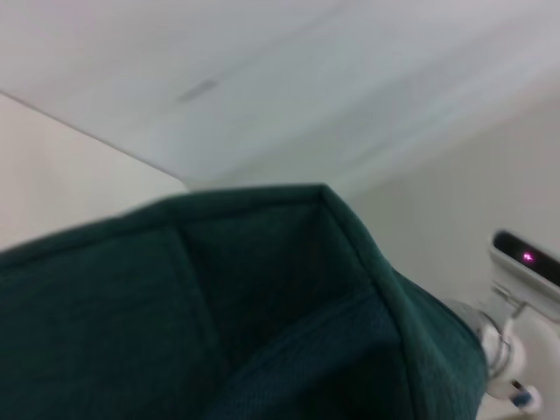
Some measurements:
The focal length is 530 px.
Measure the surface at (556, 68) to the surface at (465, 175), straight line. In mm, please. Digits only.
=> 407
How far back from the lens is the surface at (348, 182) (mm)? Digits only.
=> 1239
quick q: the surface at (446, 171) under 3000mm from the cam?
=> Yes
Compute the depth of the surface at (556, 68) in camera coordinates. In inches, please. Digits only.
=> 41.4
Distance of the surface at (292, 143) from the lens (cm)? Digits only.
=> 85.7
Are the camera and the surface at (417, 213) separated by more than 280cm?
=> No
